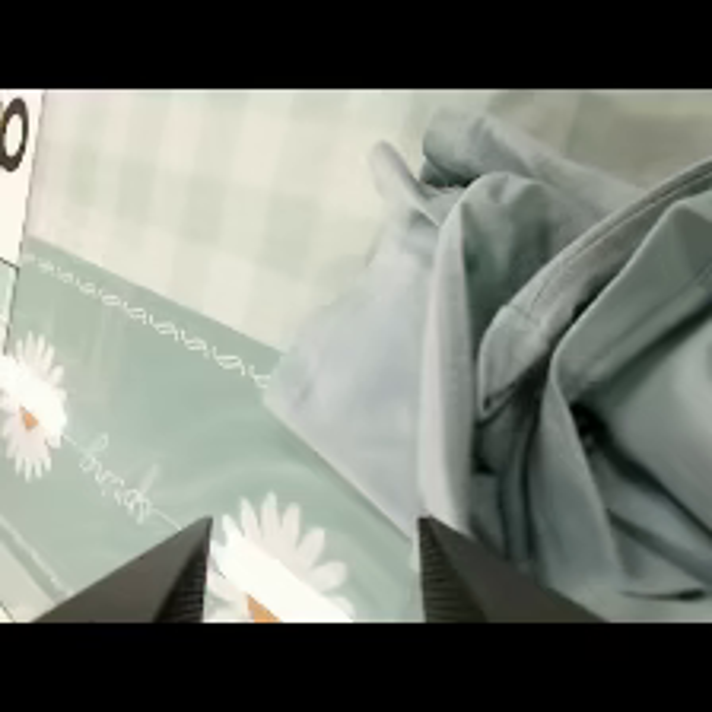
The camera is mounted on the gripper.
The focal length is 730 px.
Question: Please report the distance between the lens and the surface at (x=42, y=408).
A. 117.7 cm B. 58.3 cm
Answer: B

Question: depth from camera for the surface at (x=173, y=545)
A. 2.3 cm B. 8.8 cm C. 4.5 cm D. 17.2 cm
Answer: D

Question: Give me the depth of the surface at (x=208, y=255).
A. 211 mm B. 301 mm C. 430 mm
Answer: C

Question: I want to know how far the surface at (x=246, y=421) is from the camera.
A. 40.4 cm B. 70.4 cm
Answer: A

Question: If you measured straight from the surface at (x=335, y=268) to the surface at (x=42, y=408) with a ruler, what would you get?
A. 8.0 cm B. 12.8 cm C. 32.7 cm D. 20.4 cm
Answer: C

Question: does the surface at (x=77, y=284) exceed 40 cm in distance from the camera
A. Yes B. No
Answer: A

